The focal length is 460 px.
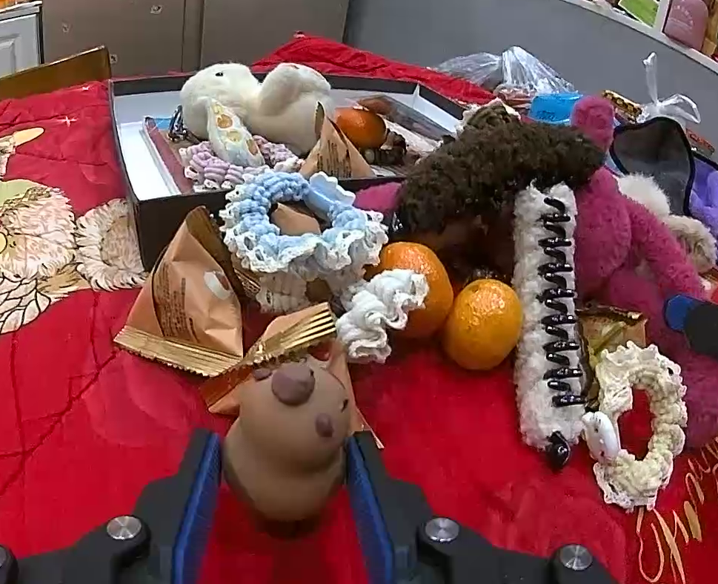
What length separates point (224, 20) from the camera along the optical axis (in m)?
1.077

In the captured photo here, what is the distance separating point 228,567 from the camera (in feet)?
0.362

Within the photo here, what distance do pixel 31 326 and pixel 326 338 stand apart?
128mm

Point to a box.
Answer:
(173, 213)

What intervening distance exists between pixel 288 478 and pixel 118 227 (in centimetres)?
17.8

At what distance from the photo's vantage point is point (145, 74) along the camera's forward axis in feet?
3.478

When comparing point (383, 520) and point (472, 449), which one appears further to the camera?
point (472, 449)

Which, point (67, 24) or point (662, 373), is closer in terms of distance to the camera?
point (662, 373)

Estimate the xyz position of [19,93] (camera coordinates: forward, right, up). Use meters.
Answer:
(0.443, -0.439, 0.281)

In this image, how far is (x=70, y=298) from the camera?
172 millimetres

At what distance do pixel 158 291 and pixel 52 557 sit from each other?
4.28 inches

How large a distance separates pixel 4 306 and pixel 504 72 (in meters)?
0.756

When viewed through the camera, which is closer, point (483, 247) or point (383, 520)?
point (383, 520)

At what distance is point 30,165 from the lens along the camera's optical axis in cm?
25.2

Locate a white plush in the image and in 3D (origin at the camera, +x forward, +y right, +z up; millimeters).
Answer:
(261, 98), at (274, -59, 128)

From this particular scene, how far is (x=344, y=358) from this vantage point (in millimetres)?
143

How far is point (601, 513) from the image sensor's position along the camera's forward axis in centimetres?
14.9

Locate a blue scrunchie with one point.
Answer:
(291, 224)

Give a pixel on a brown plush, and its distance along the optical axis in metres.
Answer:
[499,165], 0.201 metres

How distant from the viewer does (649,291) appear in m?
0.221

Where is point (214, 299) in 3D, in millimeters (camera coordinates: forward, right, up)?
(155, -51, -2)
